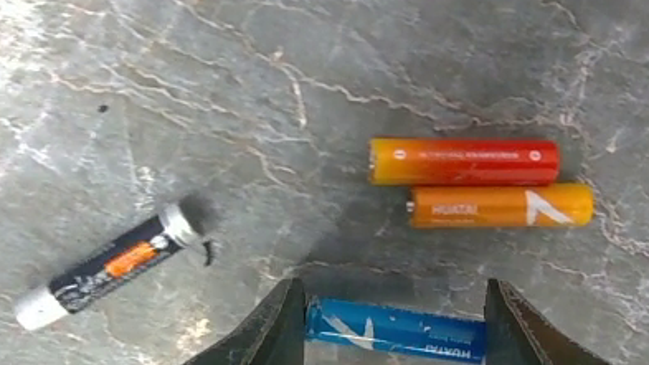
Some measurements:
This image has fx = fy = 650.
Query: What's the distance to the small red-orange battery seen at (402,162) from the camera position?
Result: About 14.0 cm.
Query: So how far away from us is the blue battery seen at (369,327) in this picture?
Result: The blue battery seen at (369,327) sits about 13.9 cm away.
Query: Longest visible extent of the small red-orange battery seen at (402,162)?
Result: Approximately 4.3 cm.
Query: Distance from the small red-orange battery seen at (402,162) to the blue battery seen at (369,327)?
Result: 3.6 cm
